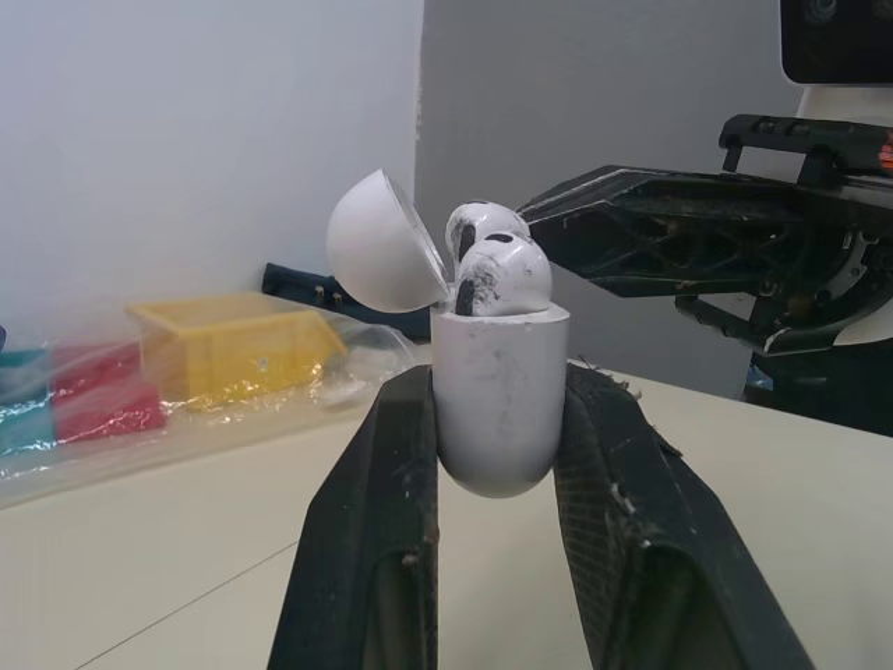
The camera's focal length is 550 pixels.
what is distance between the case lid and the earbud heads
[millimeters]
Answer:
roughly 17 millimeters
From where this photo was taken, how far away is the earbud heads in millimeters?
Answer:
I'd estimate 79 millimeters.
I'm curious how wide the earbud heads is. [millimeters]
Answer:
It measures about 14 millimeters.
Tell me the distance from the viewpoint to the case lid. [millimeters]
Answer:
I'd say 83 millimeters.
